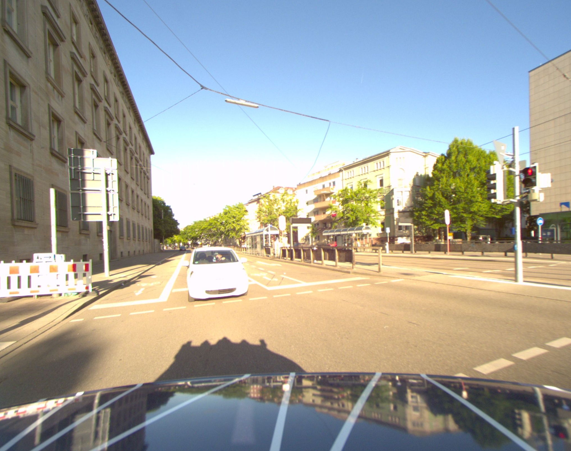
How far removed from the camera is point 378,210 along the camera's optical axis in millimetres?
44243

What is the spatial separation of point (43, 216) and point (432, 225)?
39.5 meters

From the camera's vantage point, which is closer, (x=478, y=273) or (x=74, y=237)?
(x=478, y=273)

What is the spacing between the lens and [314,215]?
5896 centimetres

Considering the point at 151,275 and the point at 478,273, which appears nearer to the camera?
the point at 478,273

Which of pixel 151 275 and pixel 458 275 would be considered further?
pixel 151 275

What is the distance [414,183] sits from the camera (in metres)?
42.5

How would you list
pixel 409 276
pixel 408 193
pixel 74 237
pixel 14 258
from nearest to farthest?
pixel 409 276, pixel 14 258, pixel 74 237, pixel 408 193

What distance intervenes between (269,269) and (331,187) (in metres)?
39.8

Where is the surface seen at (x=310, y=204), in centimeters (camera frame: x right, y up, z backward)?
(619, 466, -5986)

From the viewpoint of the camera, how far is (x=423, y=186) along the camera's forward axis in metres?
37.7

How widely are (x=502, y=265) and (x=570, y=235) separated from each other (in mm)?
27642

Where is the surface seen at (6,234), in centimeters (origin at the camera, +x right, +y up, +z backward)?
(-1095, -40, -1037)

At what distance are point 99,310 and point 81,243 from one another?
43.1 ft

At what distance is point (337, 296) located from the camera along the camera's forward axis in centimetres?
721

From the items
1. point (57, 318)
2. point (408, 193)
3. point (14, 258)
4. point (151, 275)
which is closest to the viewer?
point (57, 318)

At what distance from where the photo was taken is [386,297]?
6838 millimetres

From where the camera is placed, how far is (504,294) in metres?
6.23

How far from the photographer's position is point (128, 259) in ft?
92.9

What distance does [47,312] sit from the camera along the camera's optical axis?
6412 mm

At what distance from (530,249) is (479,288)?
12152 millimetres

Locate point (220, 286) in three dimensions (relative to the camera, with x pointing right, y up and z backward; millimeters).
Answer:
(-1666, -1606, -6565)

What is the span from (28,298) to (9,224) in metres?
5.47
